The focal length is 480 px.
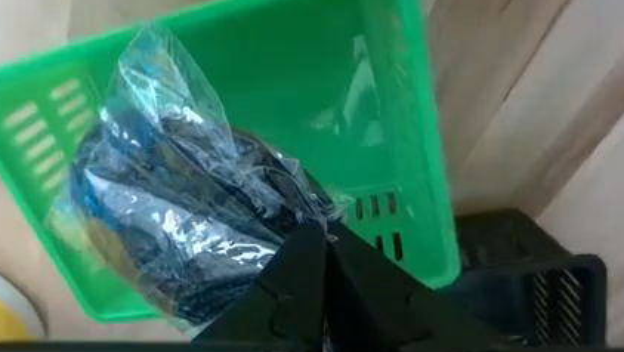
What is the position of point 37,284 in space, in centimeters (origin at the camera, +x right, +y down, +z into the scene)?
(-16.1, 6.4, 26.9)

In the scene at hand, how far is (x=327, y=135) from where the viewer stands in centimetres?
21.0

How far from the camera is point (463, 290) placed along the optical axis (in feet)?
0.80

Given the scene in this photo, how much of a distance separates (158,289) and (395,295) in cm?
6.2

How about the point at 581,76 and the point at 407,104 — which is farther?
the point at 581,76

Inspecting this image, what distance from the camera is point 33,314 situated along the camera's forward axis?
27.6cm

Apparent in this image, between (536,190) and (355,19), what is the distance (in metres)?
0.11

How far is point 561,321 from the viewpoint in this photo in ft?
0.68

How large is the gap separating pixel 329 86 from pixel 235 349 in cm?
17.1

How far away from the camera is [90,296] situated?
0.19m

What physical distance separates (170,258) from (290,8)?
115mm

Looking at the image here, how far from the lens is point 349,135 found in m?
0.21

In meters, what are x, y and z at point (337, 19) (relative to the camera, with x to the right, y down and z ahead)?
(0.010, -0.060, 0.185)

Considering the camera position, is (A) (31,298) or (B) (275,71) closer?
(B) (275,71)

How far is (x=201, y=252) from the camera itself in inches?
4.22

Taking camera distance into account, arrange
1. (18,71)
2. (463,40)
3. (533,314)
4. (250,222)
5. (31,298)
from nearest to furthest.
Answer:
(250,222)
(18,71)
(463,40)
(533,314)
(31,298)

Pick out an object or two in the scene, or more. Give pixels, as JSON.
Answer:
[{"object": "open green basket", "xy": [394, 90]}]

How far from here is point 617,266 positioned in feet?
0.77
